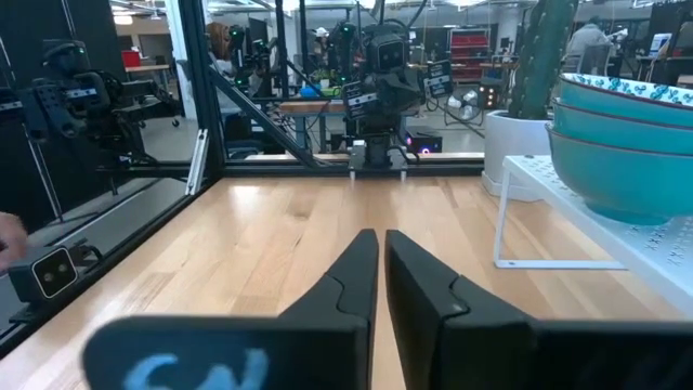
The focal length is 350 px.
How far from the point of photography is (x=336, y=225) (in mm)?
601

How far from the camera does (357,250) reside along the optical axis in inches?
3.59

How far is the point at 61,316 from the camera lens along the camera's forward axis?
386 millimetres

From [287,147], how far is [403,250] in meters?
0.774

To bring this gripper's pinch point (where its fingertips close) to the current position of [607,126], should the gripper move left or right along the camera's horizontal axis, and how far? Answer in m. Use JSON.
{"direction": "right", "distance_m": 0.149}

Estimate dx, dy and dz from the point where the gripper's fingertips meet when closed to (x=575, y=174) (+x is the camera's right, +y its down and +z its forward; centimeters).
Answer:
(15.0, -3.3, 13.6)

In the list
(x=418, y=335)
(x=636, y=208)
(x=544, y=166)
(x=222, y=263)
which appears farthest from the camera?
(x=222, y=263)

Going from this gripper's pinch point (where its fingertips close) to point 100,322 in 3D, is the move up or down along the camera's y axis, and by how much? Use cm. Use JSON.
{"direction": "down", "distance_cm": 11.9}

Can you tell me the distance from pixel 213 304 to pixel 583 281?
1.486ft

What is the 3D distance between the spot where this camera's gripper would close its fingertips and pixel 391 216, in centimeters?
52.6

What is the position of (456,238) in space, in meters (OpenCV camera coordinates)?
(0.169, 0.066, 0.545)

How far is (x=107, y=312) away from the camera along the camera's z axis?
39.6 cm

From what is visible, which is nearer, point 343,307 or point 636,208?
point 343,307

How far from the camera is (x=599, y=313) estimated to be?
0.384 meters

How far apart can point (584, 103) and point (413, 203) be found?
0.460m

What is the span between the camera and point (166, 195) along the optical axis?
0.744 meters

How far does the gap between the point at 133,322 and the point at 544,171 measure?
399 millimetres

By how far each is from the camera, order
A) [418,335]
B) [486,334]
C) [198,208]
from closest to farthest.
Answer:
[486,334] < [418,335] < [198,208]

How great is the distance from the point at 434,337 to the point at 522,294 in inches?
16.26

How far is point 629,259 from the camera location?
8.40 inches

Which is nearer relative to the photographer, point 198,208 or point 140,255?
point 140,255

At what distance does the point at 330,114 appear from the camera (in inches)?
79.20

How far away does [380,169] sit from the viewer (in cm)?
80.4

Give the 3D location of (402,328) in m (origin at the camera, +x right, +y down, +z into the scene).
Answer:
(0.014, 0.033, 0.087)

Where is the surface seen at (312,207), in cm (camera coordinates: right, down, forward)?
(-6.5, 2.2, 67.4)

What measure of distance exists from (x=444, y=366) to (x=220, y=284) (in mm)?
437

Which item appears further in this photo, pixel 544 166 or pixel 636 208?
pixel 544 166
